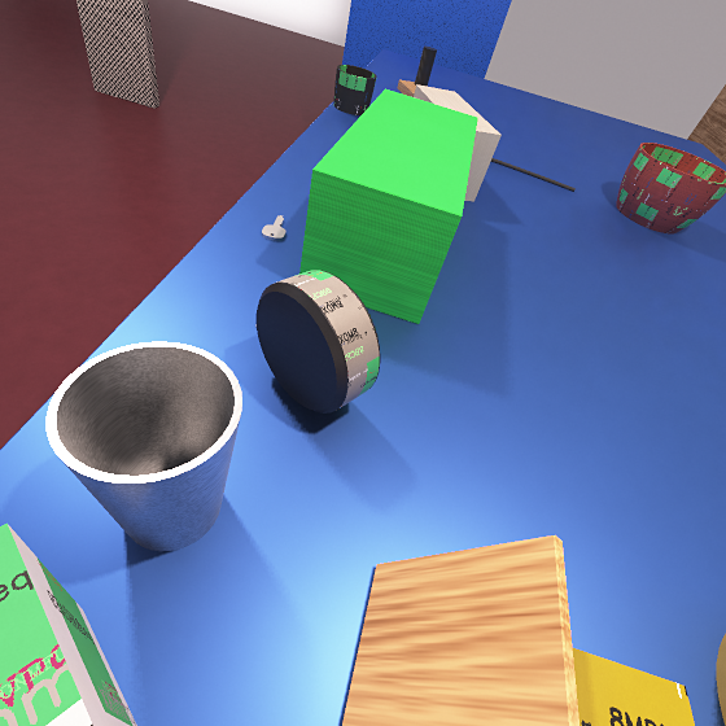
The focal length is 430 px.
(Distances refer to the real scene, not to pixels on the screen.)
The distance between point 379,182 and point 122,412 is 22.5 cm.
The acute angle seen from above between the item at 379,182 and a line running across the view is 76°.
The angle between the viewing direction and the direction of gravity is 45°.
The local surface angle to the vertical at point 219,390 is 7°.
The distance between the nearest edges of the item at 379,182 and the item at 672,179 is 29.1 cm.
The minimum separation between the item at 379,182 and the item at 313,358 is 6.9 cm.
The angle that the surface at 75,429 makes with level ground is 83°.
